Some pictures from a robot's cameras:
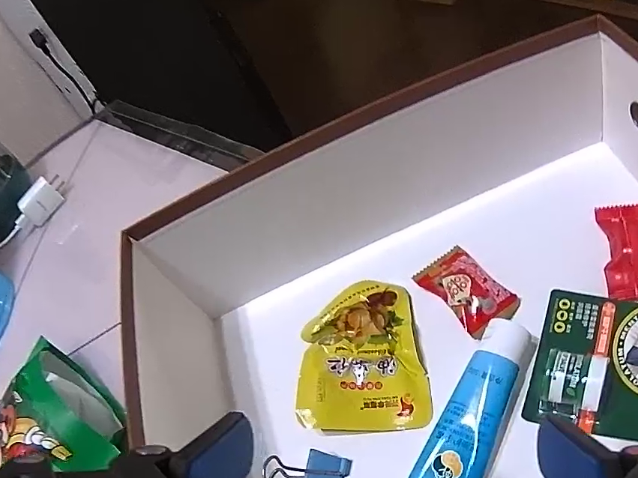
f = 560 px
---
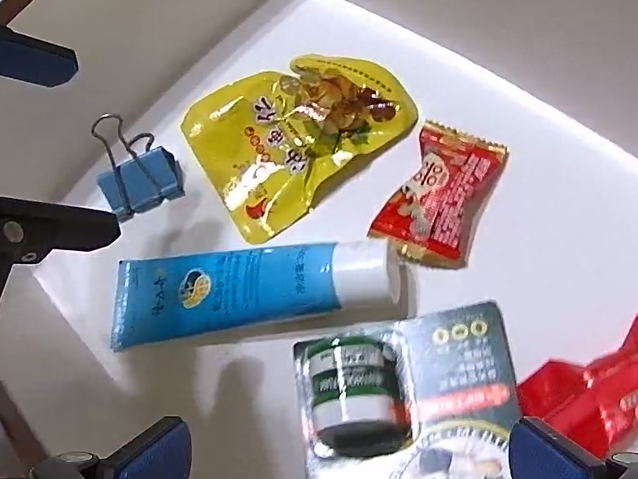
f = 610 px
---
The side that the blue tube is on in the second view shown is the left.
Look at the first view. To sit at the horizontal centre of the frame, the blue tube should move left.
